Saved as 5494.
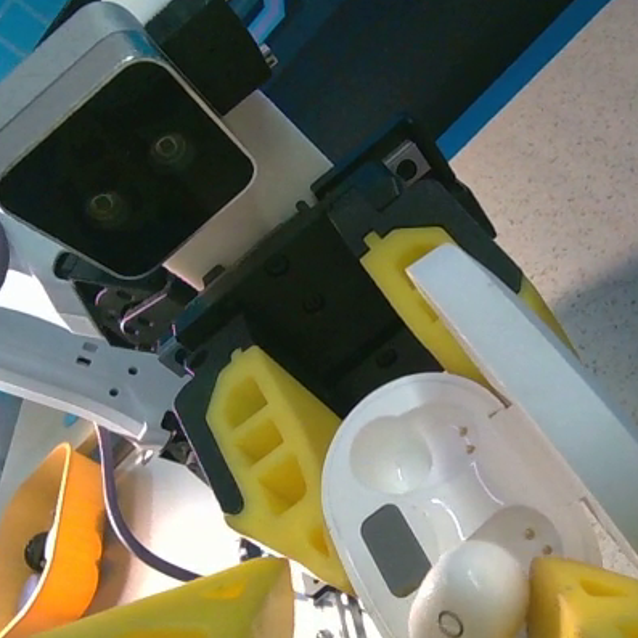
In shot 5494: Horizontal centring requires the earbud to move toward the left.
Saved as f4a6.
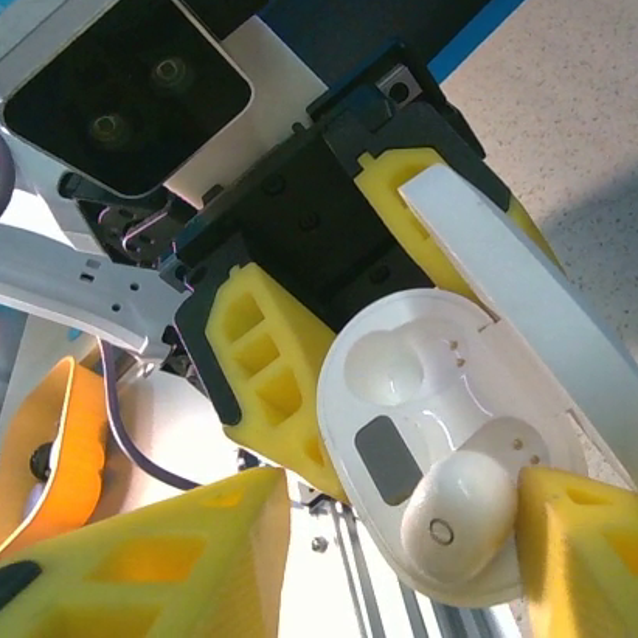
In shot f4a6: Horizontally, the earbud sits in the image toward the right.
